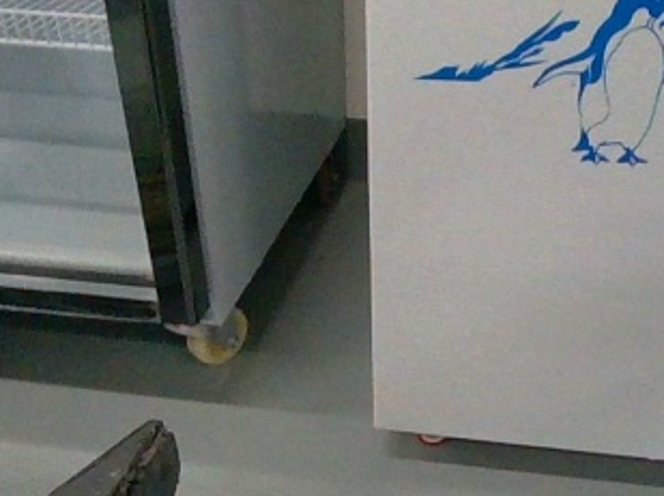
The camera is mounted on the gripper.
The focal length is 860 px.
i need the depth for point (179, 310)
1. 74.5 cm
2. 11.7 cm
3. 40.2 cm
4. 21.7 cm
1
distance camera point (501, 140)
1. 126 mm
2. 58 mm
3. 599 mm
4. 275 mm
3
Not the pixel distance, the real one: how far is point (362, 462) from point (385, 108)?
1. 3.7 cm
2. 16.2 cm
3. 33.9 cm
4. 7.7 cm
3
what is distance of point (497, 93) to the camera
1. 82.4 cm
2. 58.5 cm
2
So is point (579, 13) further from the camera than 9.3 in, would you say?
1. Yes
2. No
1
